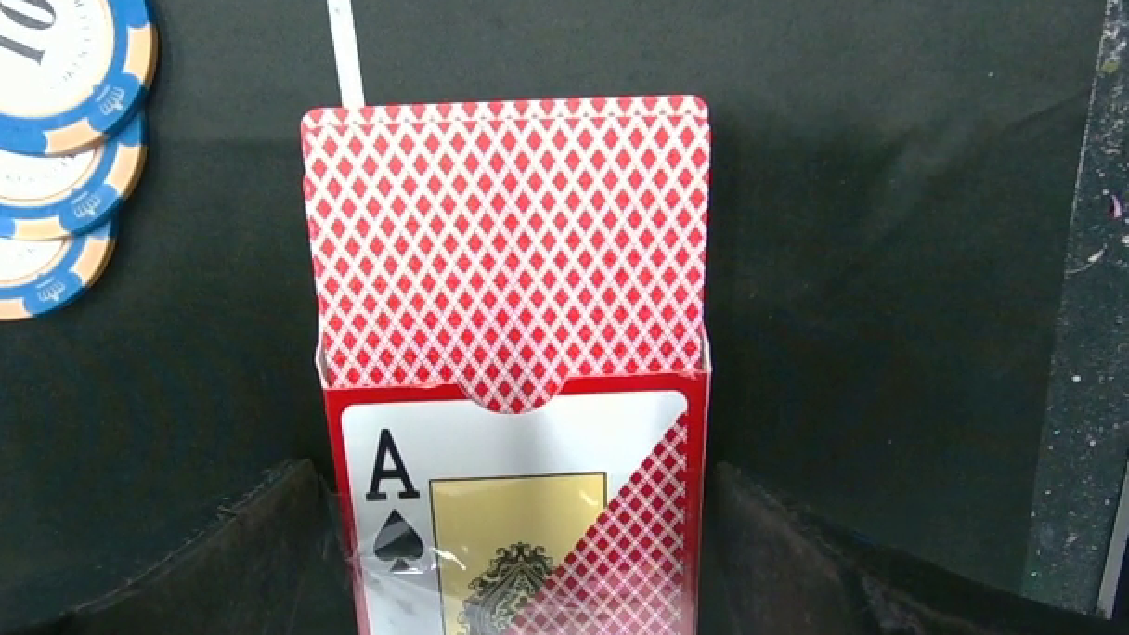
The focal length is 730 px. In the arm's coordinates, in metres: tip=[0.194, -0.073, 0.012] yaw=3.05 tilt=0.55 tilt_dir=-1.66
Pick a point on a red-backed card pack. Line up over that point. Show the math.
Red-backed card pack: at (507, 249)
Going straight down, the gripper lands at: (511, 478)
Error right in the picture ≈ 0.000 m
Error up in the picture ≈ 0.049 m
Picture right, in the arm's axes = (cos(yaw), sin(yaw)) = (cos(3.05), sin(3.05)) = (-0.996, 0.091)
Picture up, in the arm's axes = (-sin(yaw), cos(yaw)) = (-0.091, -0.996)
Move = error right × picture right + error up × picture up = 0.000 × (-0.996, 0.091) + 0.049 × (-0.091, -0.996) = (-0.004, -0.049) m
Target = tip + move = (0.194, -0.073) + (-0.004, -0.049) = (0.190, -0.122) m
Length of the move = √((-0.004)² + (-0.049)²) = 0.049 m
Lined up before moving (within 0.02 m)? 0.049 ≥ 0.02, so no
